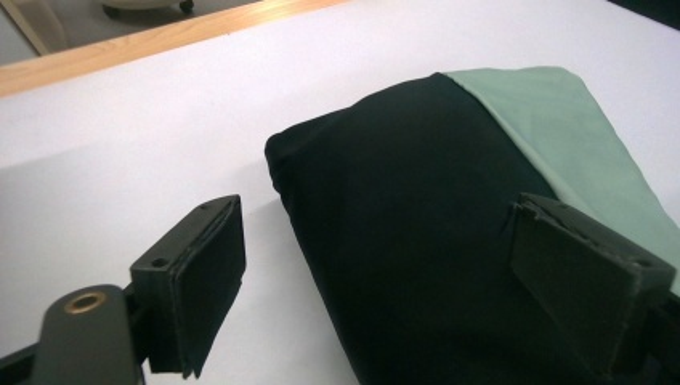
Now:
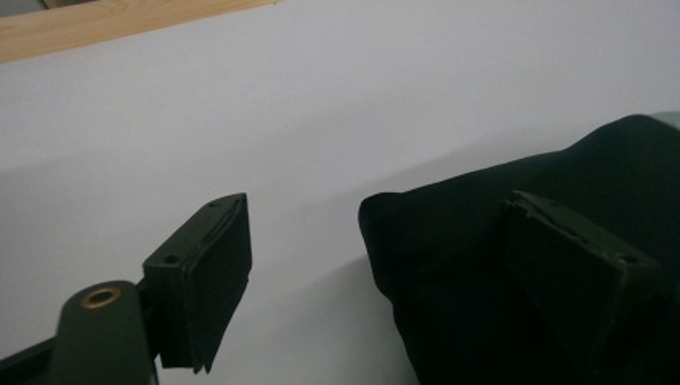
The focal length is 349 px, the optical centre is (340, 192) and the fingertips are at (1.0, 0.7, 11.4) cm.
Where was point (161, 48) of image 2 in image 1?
[142, 71]
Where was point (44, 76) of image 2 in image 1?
[54, 97]
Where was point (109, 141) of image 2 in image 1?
[105, 137]
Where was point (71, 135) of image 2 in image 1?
[76, 135]
